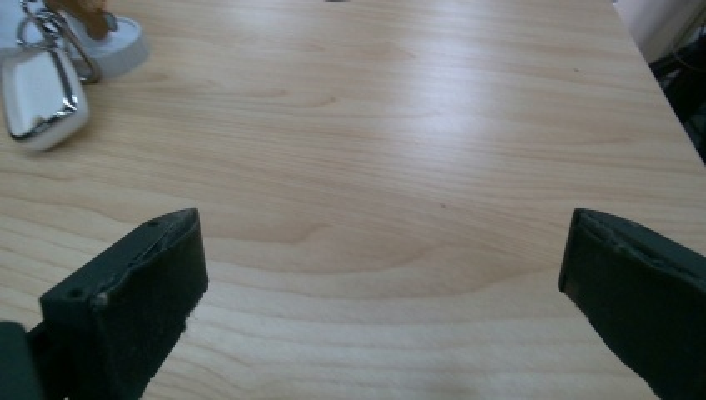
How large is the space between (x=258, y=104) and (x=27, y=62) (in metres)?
0.13

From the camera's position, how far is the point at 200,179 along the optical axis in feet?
0.62

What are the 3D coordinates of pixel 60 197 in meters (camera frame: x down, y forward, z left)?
(-0.001, 0.180, 0.146)

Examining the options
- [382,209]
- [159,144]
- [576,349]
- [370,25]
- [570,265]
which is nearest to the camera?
[570,265]

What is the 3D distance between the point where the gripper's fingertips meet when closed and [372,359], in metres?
0.06

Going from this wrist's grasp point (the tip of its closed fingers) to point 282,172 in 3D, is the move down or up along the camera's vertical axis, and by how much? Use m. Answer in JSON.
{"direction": "up", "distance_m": 0.021}

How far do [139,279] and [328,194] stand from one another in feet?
0.41

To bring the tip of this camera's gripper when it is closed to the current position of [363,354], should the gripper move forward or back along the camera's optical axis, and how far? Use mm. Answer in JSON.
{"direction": "forward", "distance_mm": 24}

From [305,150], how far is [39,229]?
5.19 inches

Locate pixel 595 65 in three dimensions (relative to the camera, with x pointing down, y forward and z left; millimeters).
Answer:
(-97, 261, -176)

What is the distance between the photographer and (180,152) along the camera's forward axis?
0.20 metres

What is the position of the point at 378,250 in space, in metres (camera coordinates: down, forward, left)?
(0.023, 0.164, -0.012)

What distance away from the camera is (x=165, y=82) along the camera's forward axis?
0.787ft

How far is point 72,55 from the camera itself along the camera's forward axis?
229 millimetres

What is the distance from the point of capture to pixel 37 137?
18.9cm

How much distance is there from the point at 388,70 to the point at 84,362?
0.24 metres

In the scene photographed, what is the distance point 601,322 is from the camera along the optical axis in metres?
0.08

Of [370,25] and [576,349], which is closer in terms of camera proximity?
[576,349]

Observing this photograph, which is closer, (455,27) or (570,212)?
(570,212)

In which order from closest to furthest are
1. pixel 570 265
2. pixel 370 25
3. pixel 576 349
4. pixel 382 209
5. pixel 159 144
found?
pixel 570 265, pixel 576 349, pixel 382 209, pixel 159 144, pixel 370 25

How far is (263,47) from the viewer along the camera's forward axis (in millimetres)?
269

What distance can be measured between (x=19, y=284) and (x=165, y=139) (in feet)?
0.31

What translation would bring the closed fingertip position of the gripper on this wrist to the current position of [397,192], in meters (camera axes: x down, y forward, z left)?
(-0.010, 0.072, -0.014)

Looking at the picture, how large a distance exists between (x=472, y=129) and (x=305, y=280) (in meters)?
0.13

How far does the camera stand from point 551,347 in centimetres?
13.9

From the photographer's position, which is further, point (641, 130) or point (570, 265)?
point (641, 130)

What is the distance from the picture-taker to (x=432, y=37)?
0.28 meters
